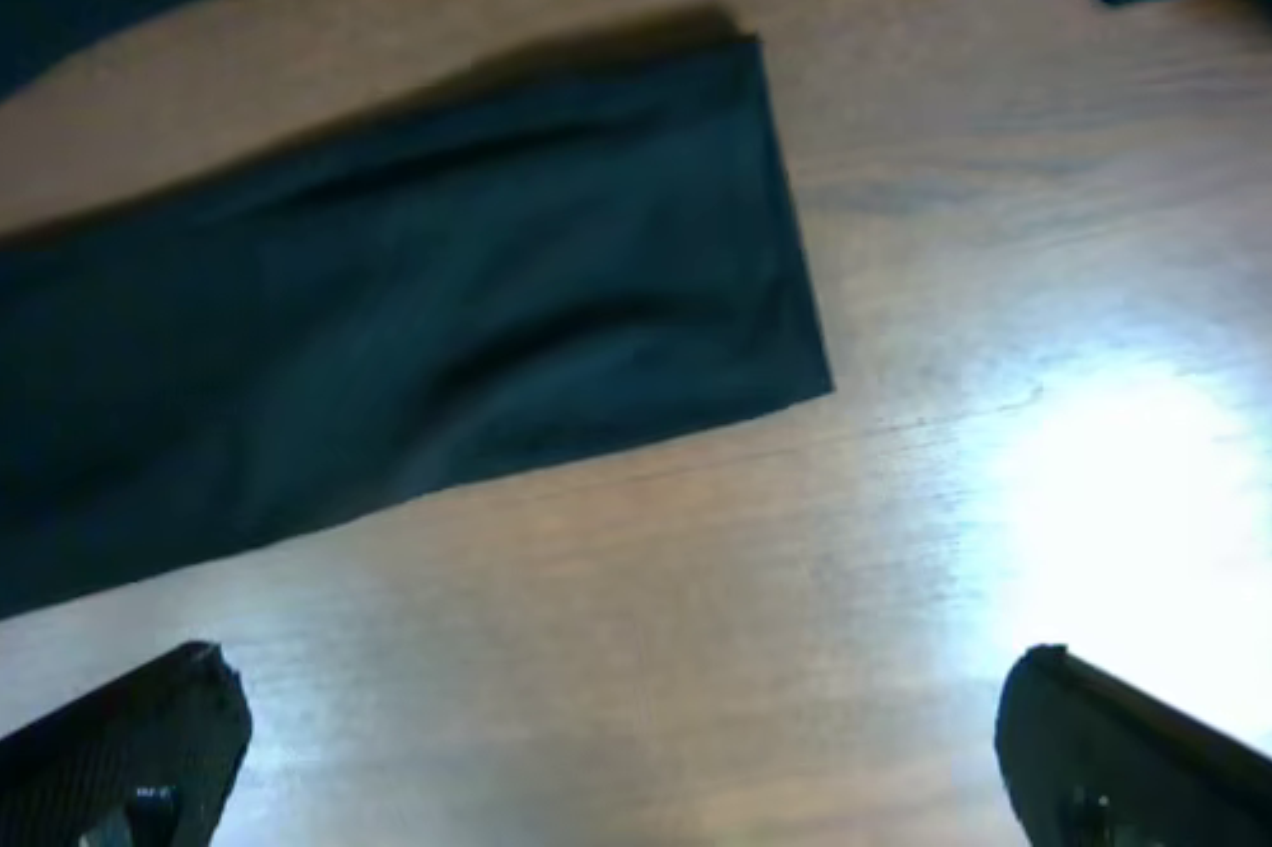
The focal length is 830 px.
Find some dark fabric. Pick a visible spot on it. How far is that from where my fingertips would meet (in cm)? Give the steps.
Where the fingertips would meet: at (616, 690), depth ≈ 9.5 cm
Dark fabric: at (477, 296), depth ≈ 28.1 cm
Ahead = object depth - fingertip depth = 28.1 - 9.5 = 18.6 cm
Right of the fingertips ≈ -4.8 cm
Down from the fingertips ≈ -6.6 cm
Total distance = √(ahead² + right² + down²) = √(18.6² + (-4.8)² + (-6.6)²) = 20.3 cm
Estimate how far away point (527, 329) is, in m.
0.283
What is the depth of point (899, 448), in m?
0.293
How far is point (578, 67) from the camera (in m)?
0.258
